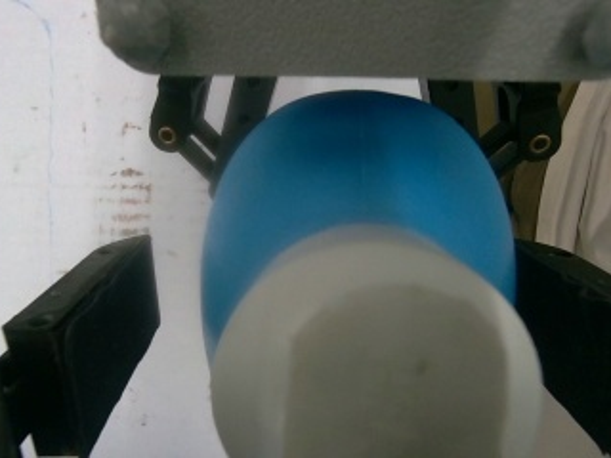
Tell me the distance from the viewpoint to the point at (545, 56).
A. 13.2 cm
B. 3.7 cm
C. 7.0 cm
B. 3.7 cm
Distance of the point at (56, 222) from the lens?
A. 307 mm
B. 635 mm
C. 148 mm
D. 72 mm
A. 307 mm
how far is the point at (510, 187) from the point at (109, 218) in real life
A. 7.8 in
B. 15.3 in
B. 15.3 in
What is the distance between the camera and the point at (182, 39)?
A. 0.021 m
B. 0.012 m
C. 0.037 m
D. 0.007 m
C. 0.037 m
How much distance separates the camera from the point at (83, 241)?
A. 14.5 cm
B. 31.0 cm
B. 31.0 cm
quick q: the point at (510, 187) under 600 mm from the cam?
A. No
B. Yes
B. Yes
